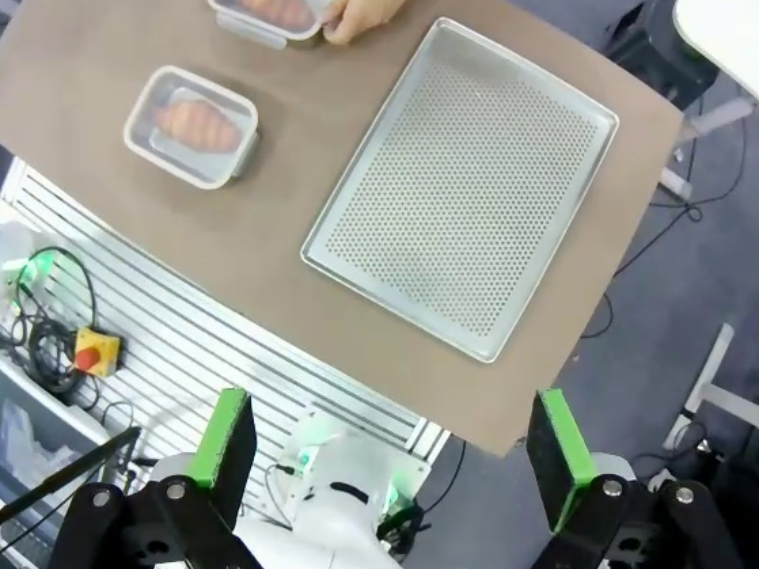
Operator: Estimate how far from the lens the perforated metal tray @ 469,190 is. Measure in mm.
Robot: 666 mm
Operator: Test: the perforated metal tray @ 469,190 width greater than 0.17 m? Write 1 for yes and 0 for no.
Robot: 1
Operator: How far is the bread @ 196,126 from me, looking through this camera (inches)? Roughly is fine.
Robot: 25 in
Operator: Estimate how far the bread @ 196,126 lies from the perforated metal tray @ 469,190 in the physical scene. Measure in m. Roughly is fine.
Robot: 0.39 m
